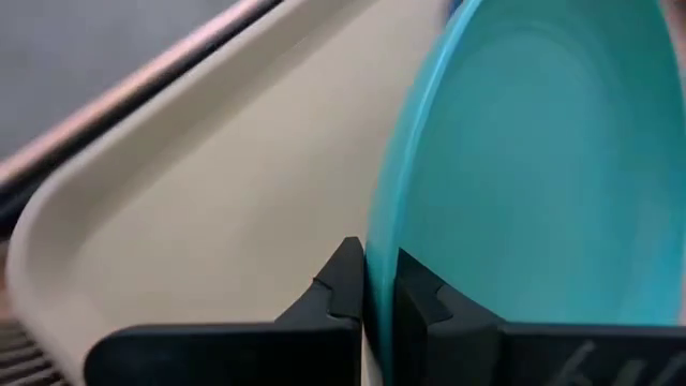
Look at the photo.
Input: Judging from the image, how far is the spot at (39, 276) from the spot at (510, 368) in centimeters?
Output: About 25.9 centimeters.
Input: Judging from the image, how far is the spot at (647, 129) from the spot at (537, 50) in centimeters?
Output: About 9.5 centimeters.
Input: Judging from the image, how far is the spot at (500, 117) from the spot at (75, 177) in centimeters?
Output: About 24.6 centimeters.
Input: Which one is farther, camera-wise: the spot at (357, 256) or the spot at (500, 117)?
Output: The spot at (500, 117).
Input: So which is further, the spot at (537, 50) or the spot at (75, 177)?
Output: The spot at (75, 177).
